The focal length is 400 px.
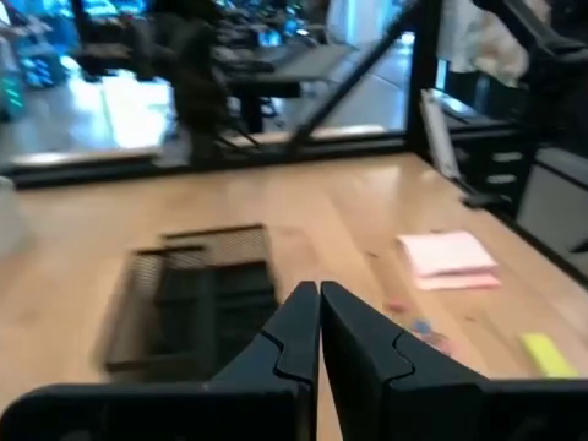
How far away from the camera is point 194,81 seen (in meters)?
0.549

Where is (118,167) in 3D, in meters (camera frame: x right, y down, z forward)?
(-0.289, -0.088, 0.640)

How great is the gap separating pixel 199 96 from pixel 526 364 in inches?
20.16

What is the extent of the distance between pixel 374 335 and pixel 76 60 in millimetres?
1364

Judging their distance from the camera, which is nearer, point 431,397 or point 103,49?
point 431,397

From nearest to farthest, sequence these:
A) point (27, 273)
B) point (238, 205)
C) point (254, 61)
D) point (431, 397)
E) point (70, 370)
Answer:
point (431, 397) → point (70, 370) → point (27, 273) → point (238, 205) → point (254, 61)

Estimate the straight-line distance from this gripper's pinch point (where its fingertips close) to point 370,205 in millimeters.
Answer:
434

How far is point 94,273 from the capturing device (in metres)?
0.418

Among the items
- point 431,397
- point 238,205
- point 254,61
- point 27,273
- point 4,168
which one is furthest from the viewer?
point 254,61

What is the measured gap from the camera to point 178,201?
562 millimetres

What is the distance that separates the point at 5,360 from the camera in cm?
31.6

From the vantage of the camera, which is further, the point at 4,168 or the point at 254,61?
the point at 254,61

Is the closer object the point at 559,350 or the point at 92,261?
the point at 559,350

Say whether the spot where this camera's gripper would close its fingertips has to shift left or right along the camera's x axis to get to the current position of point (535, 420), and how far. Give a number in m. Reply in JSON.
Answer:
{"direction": "right", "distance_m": 0.016}

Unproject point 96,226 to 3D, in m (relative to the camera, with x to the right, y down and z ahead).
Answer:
(-0.260, 0.007, 0.509)

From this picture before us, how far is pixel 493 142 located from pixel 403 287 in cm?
44.7

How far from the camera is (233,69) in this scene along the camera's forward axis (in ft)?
3.355

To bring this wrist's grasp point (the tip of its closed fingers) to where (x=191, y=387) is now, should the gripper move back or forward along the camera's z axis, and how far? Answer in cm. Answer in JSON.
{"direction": "back", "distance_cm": 7.5}

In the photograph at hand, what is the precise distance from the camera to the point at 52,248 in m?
0.464

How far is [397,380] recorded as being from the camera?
0.058 meters

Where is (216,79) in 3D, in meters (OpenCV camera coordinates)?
(-0.113, -0.204, 0.568)

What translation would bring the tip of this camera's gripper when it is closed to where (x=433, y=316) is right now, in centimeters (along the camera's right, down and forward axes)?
(11.5, 6.3, 23.9)

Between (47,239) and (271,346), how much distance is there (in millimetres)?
514

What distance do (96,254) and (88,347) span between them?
153 mm

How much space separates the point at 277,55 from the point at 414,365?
119.4 cm

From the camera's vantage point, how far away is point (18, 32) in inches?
152.35

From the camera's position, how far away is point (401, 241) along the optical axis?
0.448 metres
